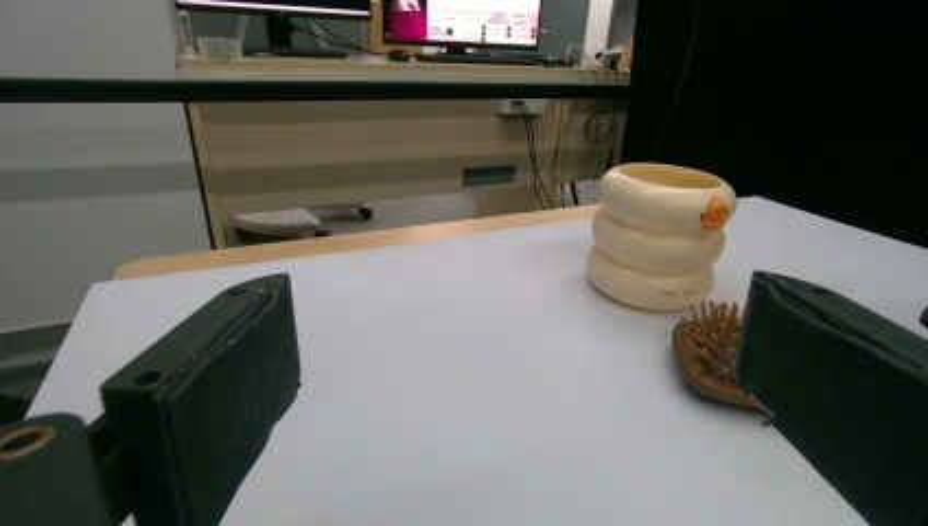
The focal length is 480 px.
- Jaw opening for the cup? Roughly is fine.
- It's about 10 cm across.
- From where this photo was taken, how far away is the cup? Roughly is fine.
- It's roughly 35 cm from the lens.
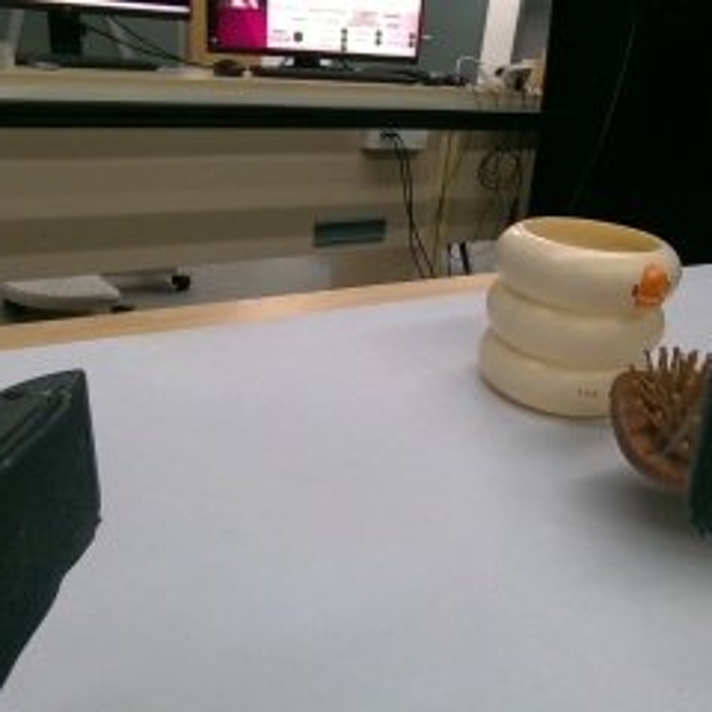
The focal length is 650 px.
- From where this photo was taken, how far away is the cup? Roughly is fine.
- It's roughly 35 cm from the lens.
